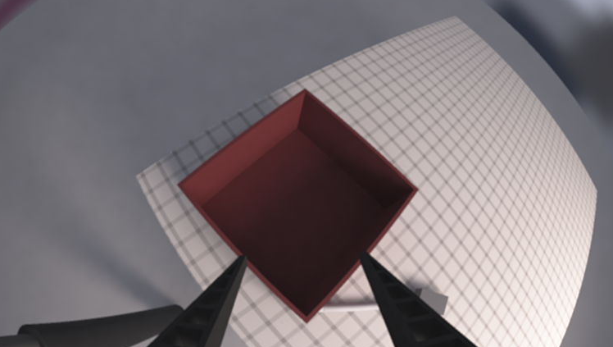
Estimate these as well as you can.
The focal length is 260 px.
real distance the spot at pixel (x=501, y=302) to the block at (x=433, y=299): 17.9 centimeters.
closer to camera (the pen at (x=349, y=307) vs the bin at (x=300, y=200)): The pen.
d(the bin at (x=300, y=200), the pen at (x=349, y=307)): 15.7 centimeters.
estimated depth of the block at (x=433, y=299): 31.2 centimeters.
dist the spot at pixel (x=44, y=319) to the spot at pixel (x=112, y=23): 212.2 centimeters.
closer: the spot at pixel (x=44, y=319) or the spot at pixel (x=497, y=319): The spot at pixel (x=497, y=319).
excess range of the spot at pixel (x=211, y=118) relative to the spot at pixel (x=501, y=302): 93.3 centimeters.
